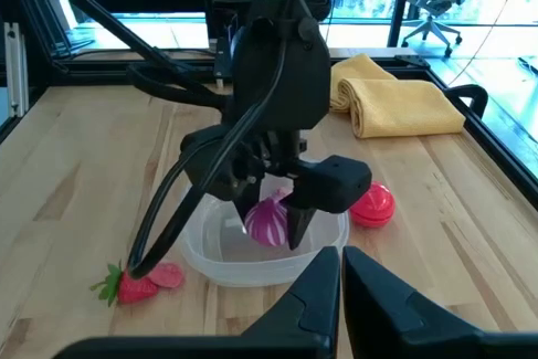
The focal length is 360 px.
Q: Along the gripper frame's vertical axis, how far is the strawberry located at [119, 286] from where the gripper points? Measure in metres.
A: down 0.140
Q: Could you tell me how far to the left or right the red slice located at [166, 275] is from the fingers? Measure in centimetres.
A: left 15.2
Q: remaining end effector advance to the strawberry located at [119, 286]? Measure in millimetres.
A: 191
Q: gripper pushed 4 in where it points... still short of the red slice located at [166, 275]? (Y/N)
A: Y.
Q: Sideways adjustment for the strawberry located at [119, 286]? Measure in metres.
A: left 0.191
